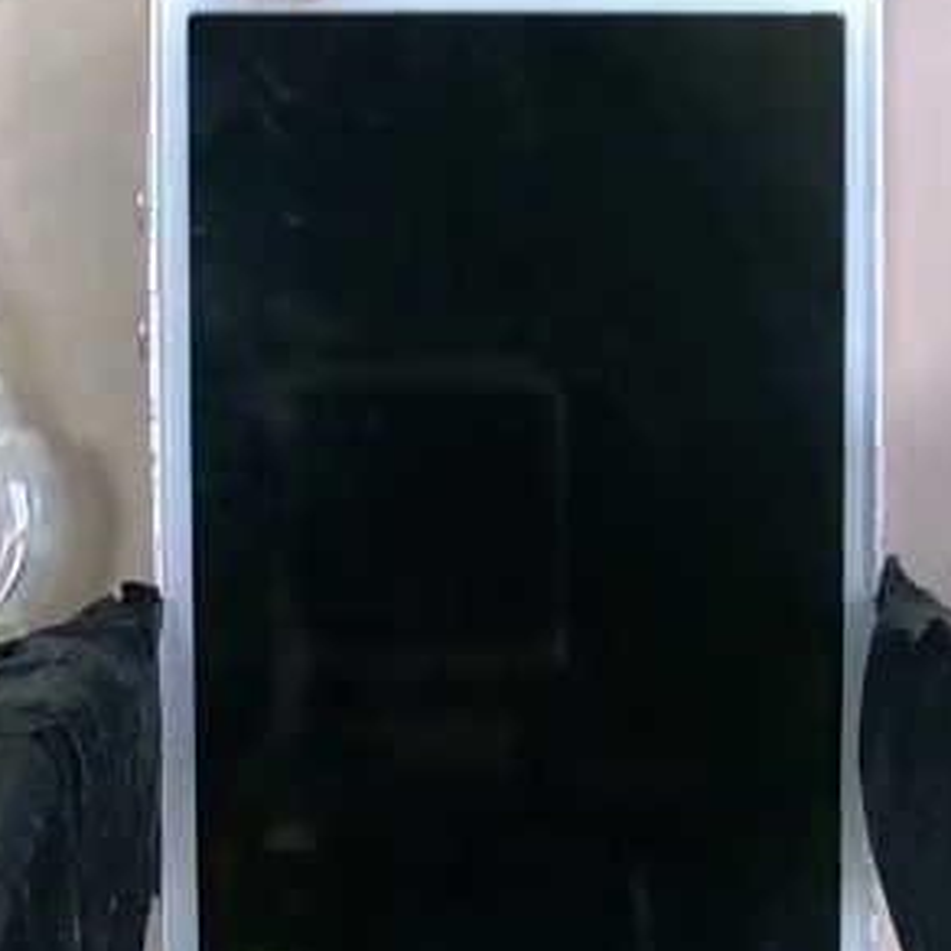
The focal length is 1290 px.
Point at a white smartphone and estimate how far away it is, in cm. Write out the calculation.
Position in the image: (512, 135)
Edge pixels: (161, 565), (877, 565)
Size in pixels = 877 - 161 = 716 px
Actual size ≈ 5.3 cm
Distance from the camera = focal length × actual size / size in pixels = 1290 × 5.3 / 716 = 9.5 cm
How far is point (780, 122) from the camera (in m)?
0.094
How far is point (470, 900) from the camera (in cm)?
9.6
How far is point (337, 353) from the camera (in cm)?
9.5
